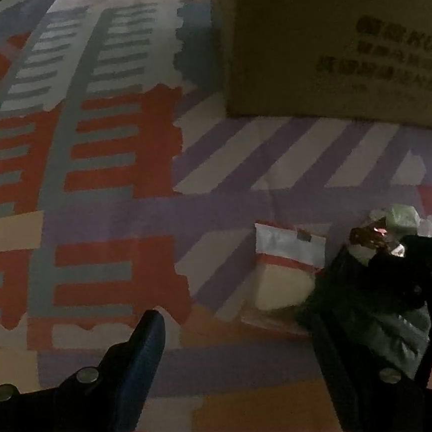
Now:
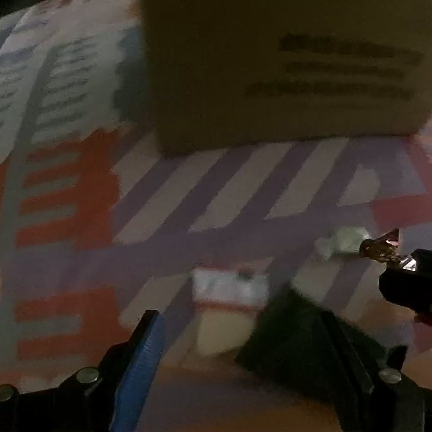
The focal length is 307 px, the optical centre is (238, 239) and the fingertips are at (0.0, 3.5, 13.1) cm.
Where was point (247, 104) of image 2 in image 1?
[316, 77]
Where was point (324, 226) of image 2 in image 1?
[377, 201]
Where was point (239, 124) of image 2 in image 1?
[305, 95]
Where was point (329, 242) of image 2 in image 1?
[383, 215]
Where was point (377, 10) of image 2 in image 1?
out of view
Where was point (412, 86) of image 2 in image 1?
out of view
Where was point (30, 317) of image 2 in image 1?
[73, 261]
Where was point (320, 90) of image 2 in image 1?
[382, 75]
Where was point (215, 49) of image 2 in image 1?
[301, 18]
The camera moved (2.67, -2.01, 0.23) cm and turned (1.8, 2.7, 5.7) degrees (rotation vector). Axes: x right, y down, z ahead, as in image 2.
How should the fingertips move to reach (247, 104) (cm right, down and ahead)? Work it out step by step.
Match in image 1: (316, 77)
Lens distortion: too large to triangulate
Depth ≈ 17.5 cm
Right of the camera ≈ 0.6 cm
Down from the camera ≈ -8.2 cm
From the fingertips = (right, down, depth) − fingertips = (0.6, -8.2, 17.5) − (0.0, 3.5, 13.1) = (0.6, -11.7, 4.4) cm
Would the fingertips close on that exact spot? no
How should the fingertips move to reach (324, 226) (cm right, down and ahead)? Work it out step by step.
Match in image 1: (377, 201)
Lens distortion: too large to triangulate
Depth ≈ 19.7 cm
Right of the camera = (x − centre x) × depth ÷ focal length = (324 − 238) × 19.7 ÷ 307 = 5.5 cm
Down from the camera = (y − centre y) × depth ÷ focal length = (226 − 239) × 19.7 ÷ 307 = -0.8 cm
From the fingertips = (right, down, depth) − fingertips = (5.5, -0.8, 19.7) − (0.0, 3.5, 13.1) = (5.5, -4.3, 6.6) cm
Would the fingertips close on that exact spot? no
